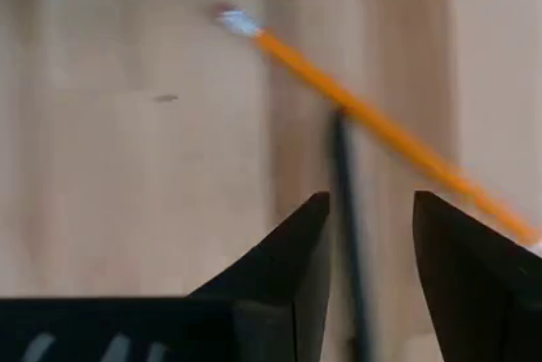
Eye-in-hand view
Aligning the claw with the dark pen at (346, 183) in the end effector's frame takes 6 millimetres left and 29 millimetres down.
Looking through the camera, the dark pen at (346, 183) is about 187 millimetres away.
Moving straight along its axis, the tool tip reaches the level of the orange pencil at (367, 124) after 83 millimetres.
